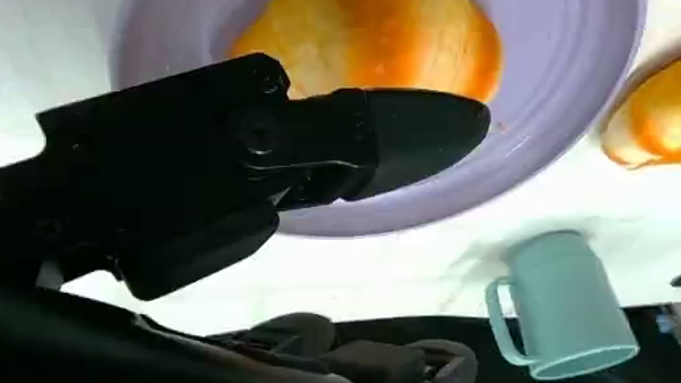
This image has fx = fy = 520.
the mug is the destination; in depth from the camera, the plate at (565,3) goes farther
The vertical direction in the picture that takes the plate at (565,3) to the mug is down.
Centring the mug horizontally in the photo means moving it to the left.
